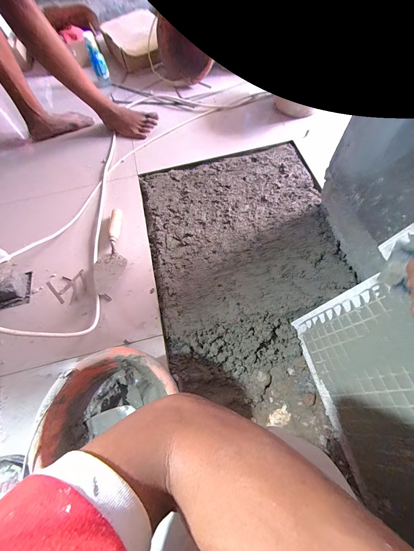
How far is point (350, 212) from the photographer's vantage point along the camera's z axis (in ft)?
1.976

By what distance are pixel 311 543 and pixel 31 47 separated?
1.078m

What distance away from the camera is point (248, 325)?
0.615 meters

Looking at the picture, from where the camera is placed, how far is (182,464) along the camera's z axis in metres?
0.168

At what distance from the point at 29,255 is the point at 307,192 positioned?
2.844ft

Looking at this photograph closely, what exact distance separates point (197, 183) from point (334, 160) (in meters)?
0.413

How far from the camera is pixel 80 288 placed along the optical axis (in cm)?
65.7

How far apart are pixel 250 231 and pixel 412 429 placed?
554mm

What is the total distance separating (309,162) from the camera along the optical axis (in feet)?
2.687

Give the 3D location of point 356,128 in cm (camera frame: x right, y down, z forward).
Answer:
(32.9, -32.2, 51.4)

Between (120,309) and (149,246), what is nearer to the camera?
(120,309)

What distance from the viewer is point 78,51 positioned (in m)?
1.038

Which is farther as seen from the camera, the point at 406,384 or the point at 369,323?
the point at 369,323

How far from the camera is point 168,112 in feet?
2.956

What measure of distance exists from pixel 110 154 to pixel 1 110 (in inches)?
29.81

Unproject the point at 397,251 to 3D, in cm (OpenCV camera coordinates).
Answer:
(30.8, -3.9, 37.8)

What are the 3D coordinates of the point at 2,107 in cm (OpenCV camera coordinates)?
(-98.3, -81.0, 112.7)

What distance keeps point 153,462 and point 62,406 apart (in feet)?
1.171

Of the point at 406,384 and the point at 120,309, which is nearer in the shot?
the point at 406,384

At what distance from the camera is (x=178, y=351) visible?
1.973 ft

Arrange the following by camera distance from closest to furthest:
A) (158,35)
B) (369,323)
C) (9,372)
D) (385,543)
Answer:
(385,543)
(369,323)
(9,372)
(158,35)

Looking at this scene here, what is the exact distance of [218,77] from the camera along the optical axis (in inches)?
37.68

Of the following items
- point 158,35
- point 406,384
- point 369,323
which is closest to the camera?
point 406,384
